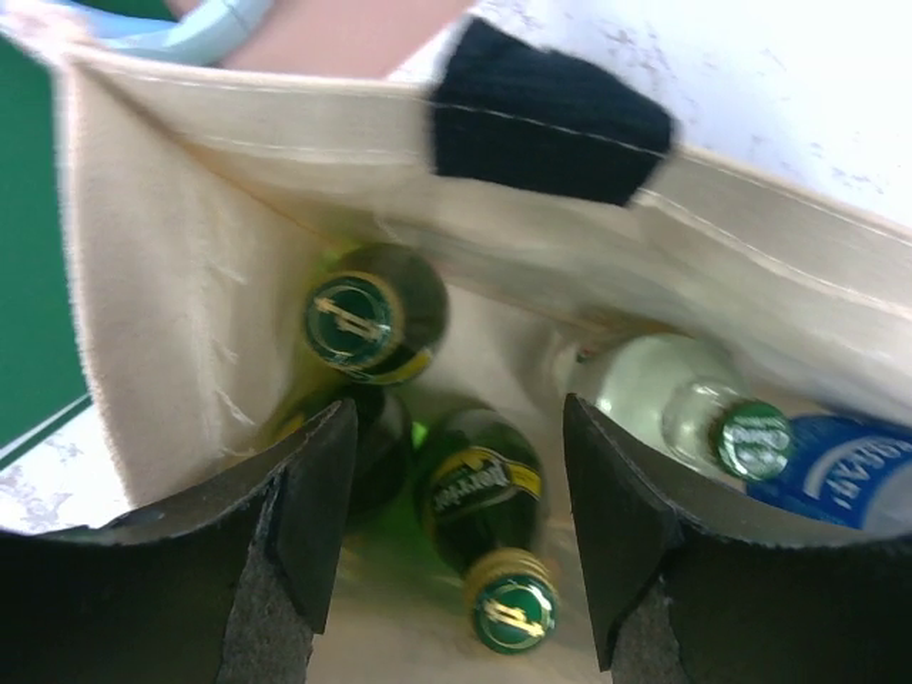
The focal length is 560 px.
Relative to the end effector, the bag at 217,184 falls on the left.
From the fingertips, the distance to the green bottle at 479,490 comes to 0.08 m.
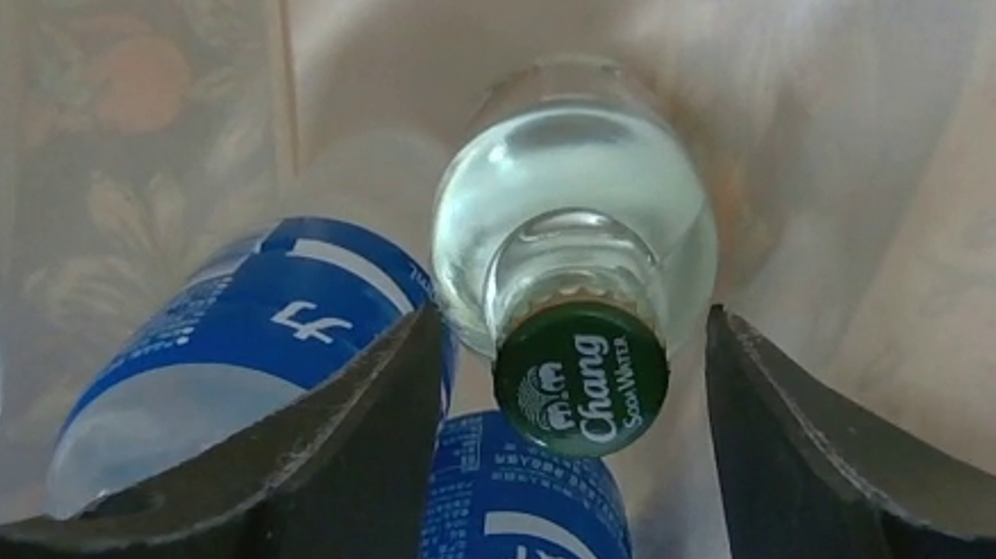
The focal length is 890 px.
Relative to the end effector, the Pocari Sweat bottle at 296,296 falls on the left.
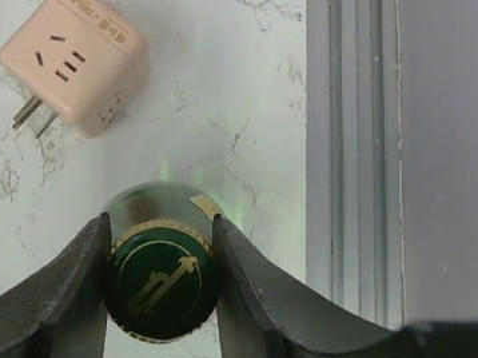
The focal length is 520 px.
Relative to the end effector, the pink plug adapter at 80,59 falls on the left.
